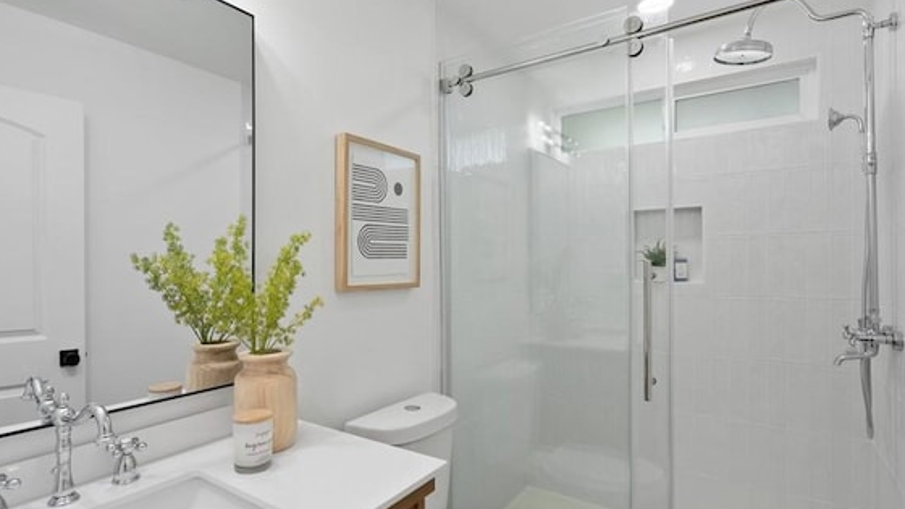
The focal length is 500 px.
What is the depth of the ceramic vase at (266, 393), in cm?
118.9
